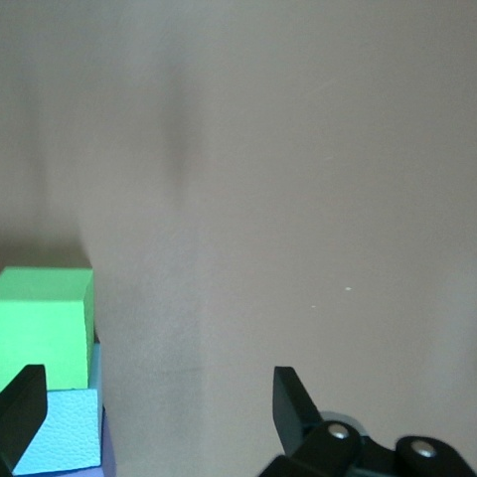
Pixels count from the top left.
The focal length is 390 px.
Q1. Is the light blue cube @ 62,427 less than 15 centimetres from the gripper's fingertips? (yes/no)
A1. Yes.

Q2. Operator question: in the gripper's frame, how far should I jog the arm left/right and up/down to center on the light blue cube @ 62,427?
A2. Left 6.6 centimetres, down 5.9 centimetres.

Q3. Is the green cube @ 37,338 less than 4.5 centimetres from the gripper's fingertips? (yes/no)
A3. No.

